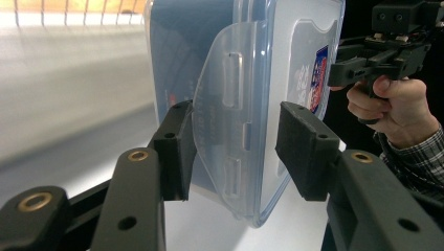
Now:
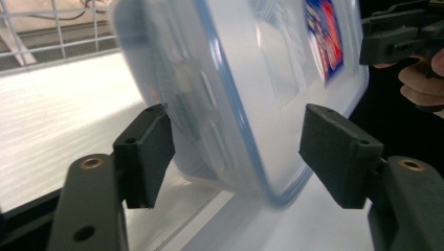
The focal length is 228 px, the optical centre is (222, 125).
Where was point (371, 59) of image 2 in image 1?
moved
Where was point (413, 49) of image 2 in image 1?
moved
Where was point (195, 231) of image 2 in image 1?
[100, 118]
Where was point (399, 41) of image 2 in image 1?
moved
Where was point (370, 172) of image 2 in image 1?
on the gripper
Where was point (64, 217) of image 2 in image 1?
on the gripper
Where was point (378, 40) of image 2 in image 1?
moved
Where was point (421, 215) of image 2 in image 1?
on the gripper
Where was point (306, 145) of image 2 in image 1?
on the gripper
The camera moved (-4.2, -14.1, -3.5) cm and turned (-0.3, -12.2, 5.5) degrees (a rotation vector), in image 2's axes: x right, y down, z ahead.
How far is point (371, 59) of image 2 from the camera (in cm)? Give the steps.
Same point in image 1: it moved, so can't triangulate
Depth ~ 18.6 cm
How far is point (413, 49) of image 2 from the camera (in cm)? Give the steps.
Same point in image 1: it moved, so can't triangulate
Depth ~ 18.4 cm
